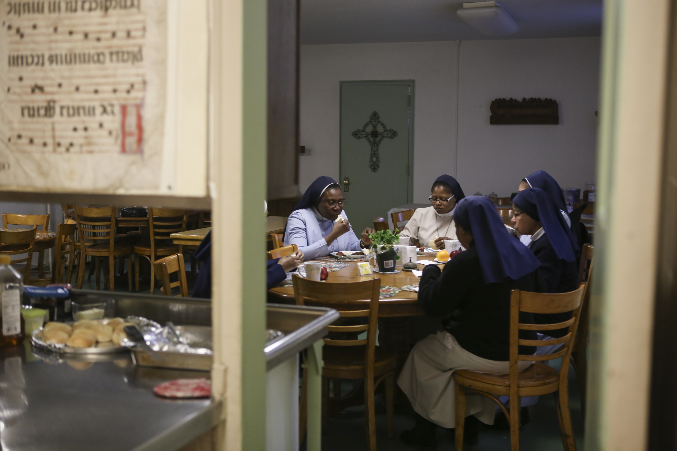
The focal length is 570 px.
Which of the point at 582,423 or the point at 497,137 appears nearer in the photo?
the point at 582,423

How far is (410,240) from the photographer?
4.36m

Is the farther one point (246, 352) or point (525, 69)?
point (525, 69)

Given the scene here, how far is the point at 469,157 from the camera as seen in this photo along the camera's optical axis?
822cm

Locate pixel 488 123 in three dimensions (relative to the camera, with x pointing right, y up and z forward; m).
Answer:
(2.13, 1.46, 8.13)

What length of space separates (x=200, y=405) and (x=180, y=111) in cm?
54

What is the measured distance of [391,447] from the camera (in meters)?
2.83

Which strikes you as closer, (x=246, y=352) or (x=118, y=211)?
(x=246, y=352)

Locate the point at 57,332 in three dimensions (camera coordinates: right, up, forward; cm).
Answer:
(-73, -28, 147)

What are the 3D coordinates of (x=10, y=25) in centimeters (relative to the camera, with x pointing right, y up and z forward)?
(-63, 38, 110)

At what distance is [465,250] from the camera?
3.19m

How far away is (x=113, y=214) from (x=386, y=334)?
3610mm

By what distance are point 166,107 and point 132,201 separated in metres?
0.19

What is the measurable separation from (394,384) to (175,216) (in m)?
3.53

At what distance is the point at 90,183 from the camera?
106 centimetres

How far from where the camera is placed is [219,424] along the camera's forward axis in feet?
3.52

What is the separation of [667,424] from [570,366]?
12.3 feet

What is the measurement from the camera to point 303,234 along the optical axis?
4000mm

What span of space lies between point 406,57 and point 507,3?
2.27 m

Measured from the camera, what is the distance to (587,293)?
307cm

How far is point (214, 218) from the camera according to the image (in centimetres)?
103

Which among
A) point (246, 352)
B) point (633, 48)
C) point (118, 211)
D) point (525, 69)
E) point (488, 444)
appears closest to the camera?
point (633, 48)

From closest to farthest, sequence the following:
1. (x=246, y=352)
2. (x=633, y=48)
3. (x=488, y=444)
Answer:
(x=633, y=48), (x=246, y=352), (x=488, y=444)
